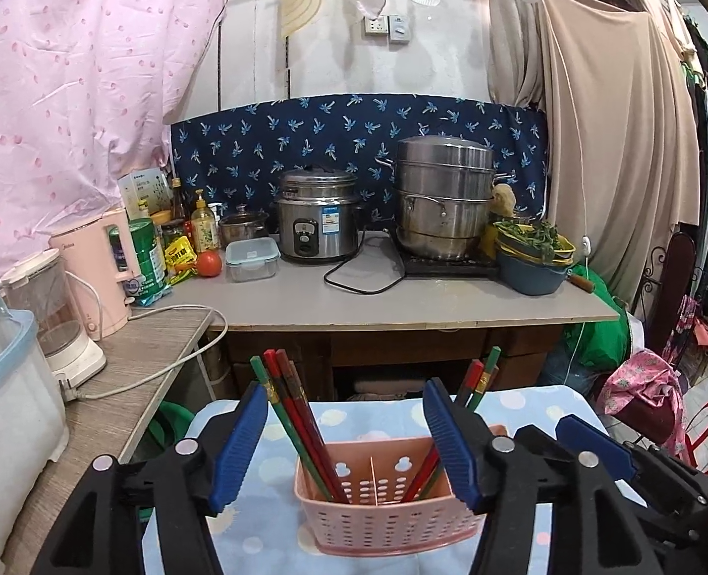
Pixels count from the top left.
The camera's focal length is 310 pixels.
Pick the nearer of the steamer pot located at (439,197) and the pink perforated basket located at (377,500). pink perforated basket
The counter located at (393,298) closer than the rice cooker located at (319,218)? Yes.
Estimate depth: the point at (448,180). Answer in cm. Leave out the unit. 72.3
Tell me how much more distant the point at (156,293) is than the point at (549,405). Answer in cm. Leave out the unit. 25.8
